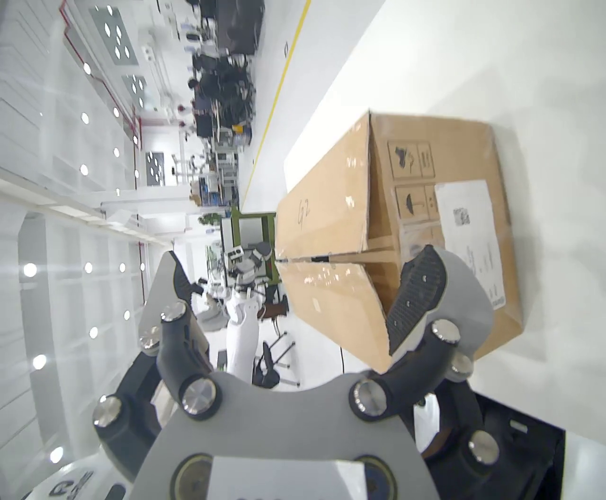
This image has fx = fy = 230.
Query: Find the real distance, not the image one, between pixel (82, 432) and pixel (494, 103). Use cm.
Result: Around 638.5cm, point to point.
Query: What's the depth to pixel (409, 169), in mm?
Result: I'd say 191mm.
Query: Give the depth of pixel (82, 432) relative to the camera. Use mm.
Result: Roughly 3577mm from the viewpoint.
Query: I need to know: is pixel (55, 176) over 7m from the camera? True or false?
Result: False.
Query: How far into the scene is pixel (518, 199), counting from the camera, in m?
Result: It's roughly 0.218m from the lens.
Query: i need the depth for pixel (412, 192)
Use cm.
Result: About 19.0cm from the camera.
